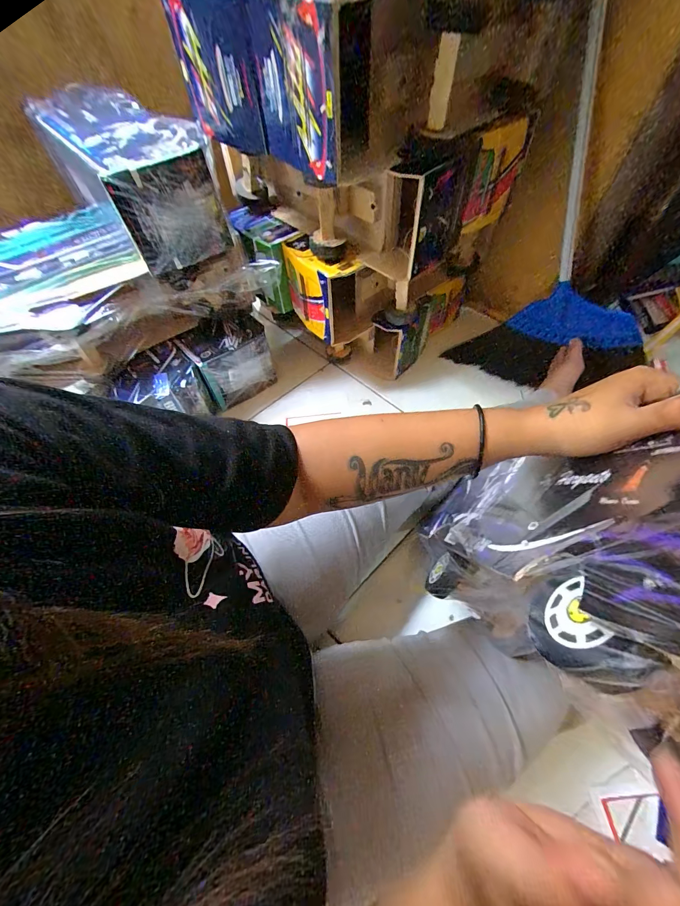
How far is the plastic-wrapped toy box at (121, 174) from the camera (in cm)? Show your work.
Opposite edges: (75, 84), (189, 269)
True span ≈ 36.4 cm
Apparent span = √((189 - 75)² + (269 - 84)²) = 217 px
Focal length ≈ 340 px
Depth = focal length × true span / apparent span = 340 × 36.4 / 217 = 57.0 cm
